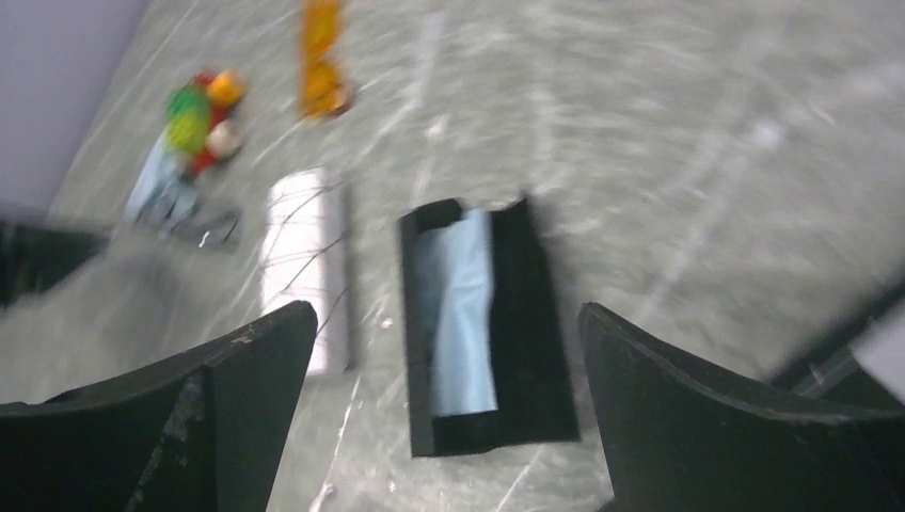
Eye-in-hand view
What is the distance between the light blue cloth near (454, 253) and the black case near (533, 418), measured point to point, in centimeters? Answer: Looks like 12.4 centimeters.
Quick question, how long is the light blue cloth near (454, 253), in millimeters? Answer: Looks like 131 millimeters.
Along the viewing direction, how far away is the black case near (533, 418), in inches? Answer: 11.0 inches, roughly.
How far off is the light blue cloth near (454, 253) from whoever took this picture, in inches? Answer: It's about 13.2 inches away.
